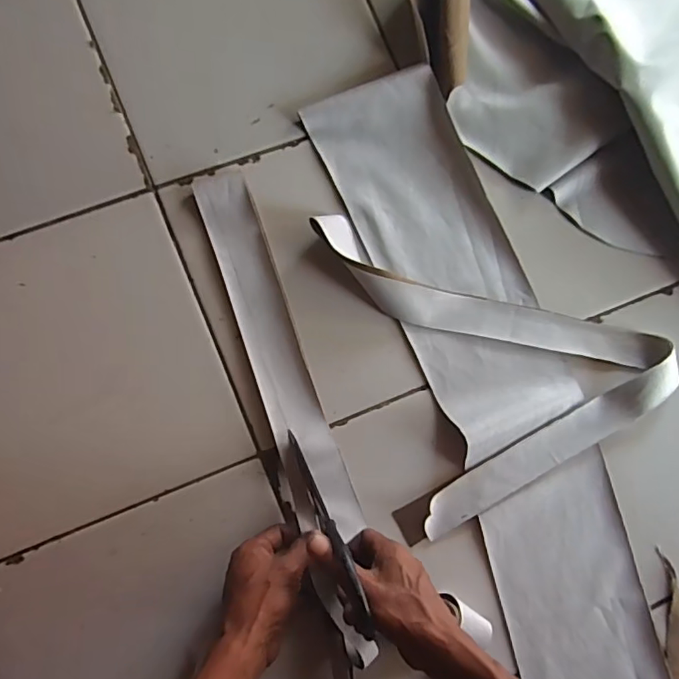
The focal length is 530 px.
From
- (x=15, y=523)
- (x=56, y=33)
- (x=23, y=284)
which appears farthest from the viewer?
(x=56, y=33)

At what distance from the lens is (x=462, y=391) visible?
54.2cm

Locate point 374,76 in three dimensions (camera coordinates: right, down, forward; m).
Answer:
(0.040, -0.284, 0.624)

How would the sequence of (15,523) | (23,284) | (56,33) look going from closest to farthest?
(15,523), (23,284), (56,33)

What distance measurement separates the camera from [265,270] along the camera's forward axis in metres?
0.566

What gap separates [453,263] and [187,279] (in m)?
0.283

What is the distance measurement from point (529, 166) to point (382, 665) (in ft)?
1.798

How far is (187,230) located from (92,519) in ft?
1.000

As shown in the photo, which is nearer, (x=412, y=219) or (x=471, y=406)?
(x=471, y=406)

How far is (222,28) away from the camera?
0.622 metres

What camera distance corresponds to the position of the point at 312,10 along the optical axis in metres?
0.629

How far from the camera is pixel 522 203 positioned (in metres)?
0.607

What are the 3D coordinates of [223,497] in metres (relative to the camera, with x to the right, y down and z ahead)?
(-0.113, 0.159, 0.509)

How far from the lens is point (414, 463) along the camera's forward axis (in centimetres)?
52.6

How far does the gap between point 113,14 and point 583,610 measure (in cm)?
79.6

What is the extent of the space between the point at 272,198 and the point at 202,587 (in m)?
0.400

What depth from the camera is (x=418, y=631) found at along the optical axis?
37.4cm

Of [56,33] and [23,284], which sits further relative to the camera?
[56,33]

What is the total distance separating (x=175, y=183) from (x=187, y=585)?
409 millimetres

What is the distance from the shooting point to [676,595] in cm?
50.1

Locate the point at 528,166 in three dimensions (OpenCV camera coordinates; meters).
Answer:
(0.209, -0.185, 0.601)

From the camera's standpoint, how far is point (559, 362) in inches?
22.15

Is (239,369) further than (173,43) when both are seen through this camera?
No
